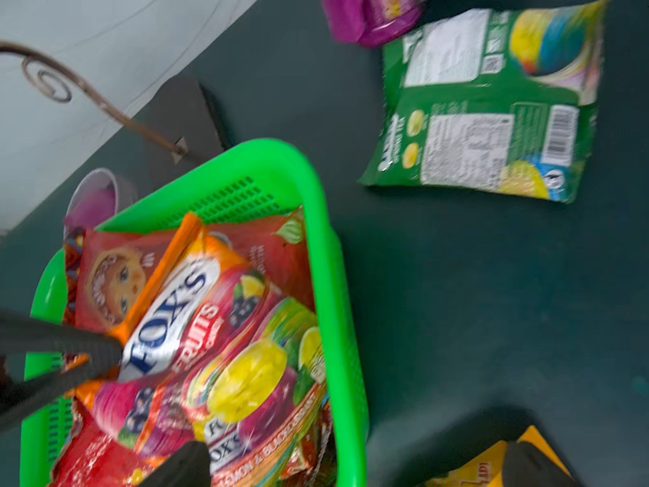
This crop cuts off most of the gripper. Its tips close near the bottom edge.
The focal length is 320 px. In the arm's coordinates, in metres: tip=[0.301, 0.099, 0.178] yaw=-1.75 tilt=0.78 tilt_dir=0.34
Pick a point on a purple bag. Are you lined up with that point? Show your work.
Purple bag: pixel (367, 22)
Spot straight below the gripper: (448, 394)
Offset right in the image ≈ -0.049 m
Offset up in the image ≈ 0.297 m
Image right, in the arm's axes = (cos(yaw), sin(yaw)) = (cos(-1.75), sin(-1.75)) = (-0.178, -0.984)
Image up, in the arm's axes = (-sin(yaw), cos(yaw)) = (0.984, -0.178)
Move = offset right × image right + offset up × image up = -0.049 × (-0.178, -0.984) + 0.297 × (0.984, -0.178) = (0.301, -0.005) m
Target = tip + move = (0.301, 0.099) + (0.301, -0.005) = (0.602, 0.094) m
Distance to move = √(0.301² + (-0.005)²) = 0.301 m
Lined up (within 0.02 m)? 0.301 ≥ 0.02, so no
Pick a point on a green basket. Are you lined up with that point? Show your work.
Green basket: pixel (259, 179)
Spot straight below the gripper: (448, 394)
Offset right in the image ≈ -0.125 m
Offset up in the image ≈ 0.154 m
Image right, in the arm's axes = (cos(yaw), sin(yaw)) = (cos(-1.75), sin(-1.75)) = (-0.178, -0.984)
Image up, in the arm's axes = (-sin(yaw), cos(yaw)) = (0.984, -0.178)
Move = offset right × image right + offset up × image up = -0.125 × (-0.178, -0.984) + 0.154 × (0.984, -0.178) = (0.174, 0.096) m
Target = tip + move = (0.301, 0.099) + (0.174, 0.096) = (0.475, 0.195) m
Distance to move = √(0.174² + 0.096²) = 0.199 m
Lined up (within 0.02 m)? 0.199 ≥ 0.02, so no
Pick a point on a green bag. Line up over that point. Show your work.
Green bag: pixel (491, 78)
Spot straight below the gripper: (448, 394)
Offset right in the image ≈ 0.047 m
Offset up in the image ≈ 0.214 m
Image right, in the arm's axes = (cos(yaw), sin(yaw)) = (cos(-1.75), sin(-1.75)) = (-0.178, -0.984)
Image up, in the arm's axes = (-sin(yaw), cos(yaw)) = (0.984, -0.178)
Move = offset right × image right + offset up × image up = 0.047 × (-0.178, -0.984) + 0.214 × (0.984, -0.178) = (0.202, -0.084) m
Target = tip + move = (0.301, 0.099) + (0.202, -0.084) = (0.503, 0.015) m
Distance to move = √(0.202² + (-0.084)²) = 0.219 m
Lined up already (within 0.02 m)? 0.219 ≥ 0.02, so no
